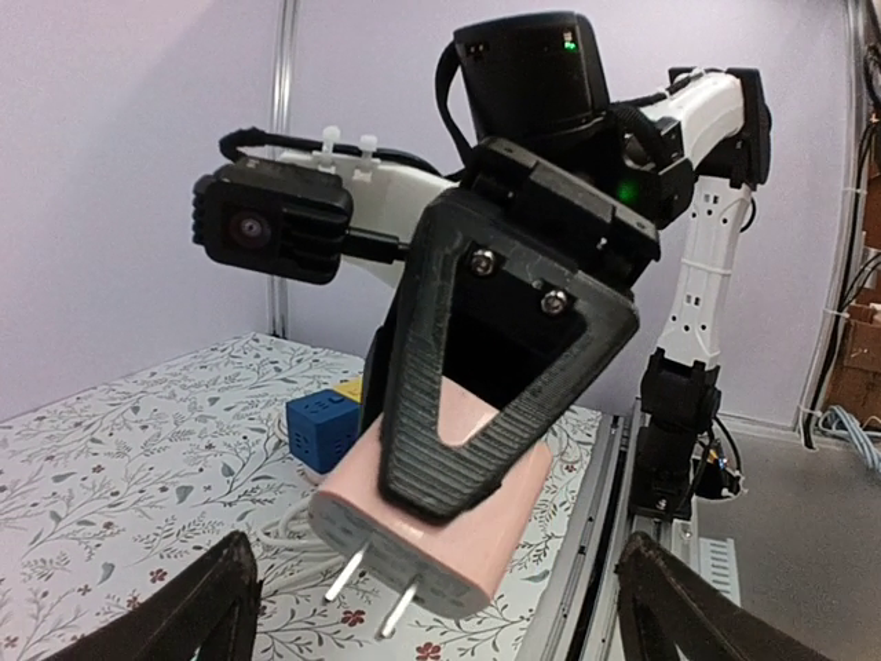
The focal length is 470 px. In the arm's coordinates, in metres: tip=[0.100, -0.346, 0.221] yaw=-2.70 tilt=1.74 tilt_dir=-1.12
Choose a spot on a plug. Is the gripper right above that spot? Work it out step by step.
Plug: pixel (441, 537)
Going straight down, the gripper lands at: (437, 565)
Error right in the image ≈ -0.001 m
Error up in the image ≈ -0.007 m (measured in the arm's xy plane; from this camera angle, the point appears above the landing spot)
Image right, in the arm's axes = (cos(yaw), sin(yaw)) = (cos(-2.70), sin(-2.70)) = (-0.904, -0.427)
Image up, in the arm's axes = (-sin(yaw), cos(yaw)) = (0.427, -0.904)
Move = error right × image right + error up × image up = -0.001 × (-0.904, -0.427) + (-0.007) × (0.427, -0.904) = (-0.002, 0.007) m
Goal = tip + move = (0.100, -0.346) + (-0.002, 0.007) = (0.098, -0.339) m
Distance to move = √((-0.002)² + 0.007²) = 0.007 m
Lined up (within 0.02 m)? 0.007 < 0.02, so yes
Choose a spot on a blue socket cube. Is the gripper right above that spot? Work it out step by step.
Blue socket cube: pixel (325, 430)
Going straight down, the gripper lands at: (437, 565)
Error right in the image ≈ -0.095 m
Error up in the image ≈ 0.313 m
Image right, in the arm's axes = (cos(yaw), sin(yaw)) = (cos(-2.70), sin(-2.70)) = (-0.904, -0.427)
Image up, in the arm's axes = (-sin(yaw), cos(yaw)) = (0.427, -0.904)
Move = error right × image right + error up × image up = -0.095 × (-0.904, -0.427) + 0.313 × (0.427, -0.904) = (0.220, -0.242) m
Goal = tip + move = (0.100, -0.346) + (0.220, -0.242) = (0.320, -0.588) m
Distance to move = √(0.220² + (-0.242)²) = 0.327 m
Lined up (within 0.02 m)? 0.327 ≥ 0.02, so no
